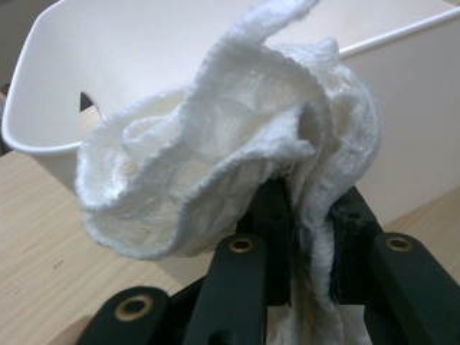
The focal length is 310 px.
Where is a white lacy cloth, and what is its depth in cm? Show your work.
Pixel: (272, 117)
Endpoints: (79, 159), (359, 175)
Apparent size = sqrt((359 - 79)^2 + (175 - 159)^2) = 280 px
True size: about 7.3 cm
Depth = focal length * true size / apparent size = 310 * 7.3 / 280 = 8.1 cm
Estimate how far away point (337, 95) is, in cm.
8.1
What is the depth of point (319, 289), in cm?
8.4
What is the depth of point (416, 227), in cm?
21.4
